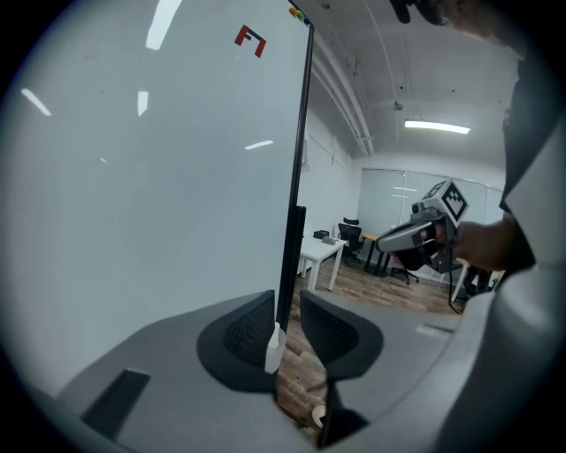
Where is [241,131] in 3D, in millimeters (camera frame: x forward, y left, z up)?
(134, 50, 112)

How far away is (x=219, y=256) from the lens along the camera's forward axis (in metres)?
0.147

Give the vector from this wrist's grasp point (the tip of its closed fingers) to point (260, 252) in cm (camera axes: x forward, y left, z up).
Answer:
(8.9, 4.5, 1.3)

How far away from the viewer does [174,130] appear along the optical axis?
3.29 inches

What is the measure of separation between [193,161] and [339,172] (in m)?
2.937

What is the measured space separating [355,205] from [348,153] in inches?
52.85

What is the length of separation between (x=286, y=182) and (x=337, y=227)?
3.008m

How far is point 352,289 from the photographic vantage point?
1.834 meters

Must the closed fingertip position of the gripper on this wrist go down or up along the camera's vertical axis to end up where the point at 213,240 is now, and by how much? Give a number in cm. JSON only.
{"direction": "up", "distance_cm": 3.7}

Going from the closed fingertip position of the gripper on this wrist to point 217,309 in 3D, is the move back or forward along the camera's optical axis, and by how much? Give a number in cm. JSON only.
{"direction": "back", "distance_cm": 3.5}

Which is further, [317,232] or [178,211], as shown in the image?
[317,232]

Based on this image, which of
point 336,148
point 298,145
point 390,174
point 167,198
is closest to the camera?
point 167,198

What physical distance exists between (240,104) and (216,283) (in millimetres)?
220

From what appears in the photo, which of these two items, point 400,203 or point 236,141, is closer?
point 236,141

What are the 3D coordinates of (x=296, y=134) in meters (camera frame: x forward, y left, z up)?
(0.207, -0.021, 0.161)

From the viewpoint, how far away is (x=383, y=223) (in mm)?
2794

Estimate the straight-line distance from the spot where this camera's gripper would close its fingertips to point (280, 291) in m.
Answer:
0.175

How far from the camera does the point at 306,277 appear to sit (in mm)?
2077

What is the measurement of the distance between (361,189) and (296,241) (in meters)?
3.626

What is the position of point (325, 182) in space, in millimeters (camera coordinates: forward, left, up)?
(2211, -717, 753)

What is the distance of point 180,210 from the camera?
0.107 m

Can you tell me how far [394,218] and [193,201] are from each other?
366.1cm

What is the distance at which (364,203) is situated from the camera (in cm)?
309.6

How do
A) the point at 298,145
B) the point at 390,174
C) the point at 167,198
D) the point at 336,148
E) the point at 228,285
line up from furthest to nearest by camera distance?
the point at 390,174
the point at 336,148
the point at 298,145
the point at 228,285
the point at 167,198

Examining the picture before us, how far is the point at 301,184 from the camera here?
5.600 feet

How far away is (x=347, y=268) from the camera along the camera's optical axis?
100.59 inches

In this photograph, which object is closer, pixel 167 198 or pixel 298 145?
pixel 167 198
